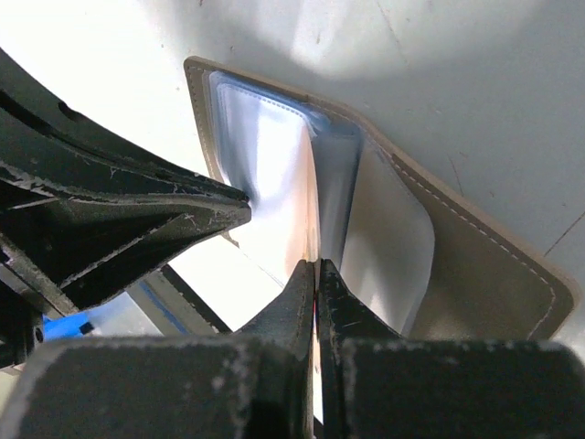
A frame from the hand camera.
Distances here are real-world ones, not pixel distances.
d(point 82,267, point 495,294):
0.140m
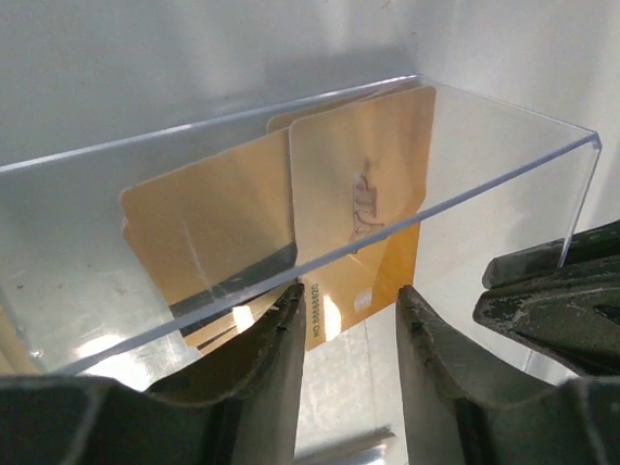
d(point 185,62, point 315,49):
0.035m
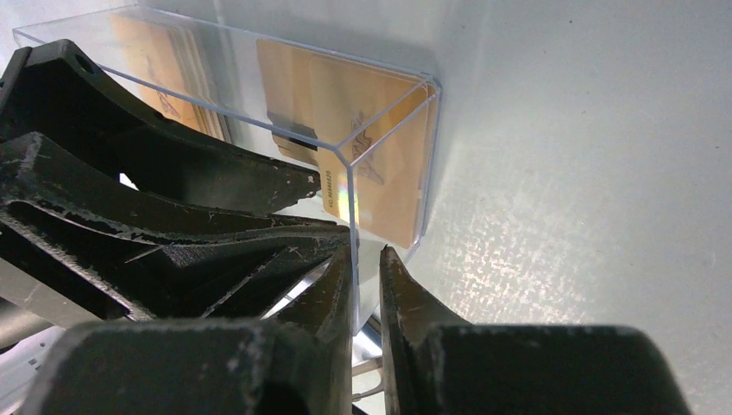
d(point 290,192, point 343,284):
0.101m
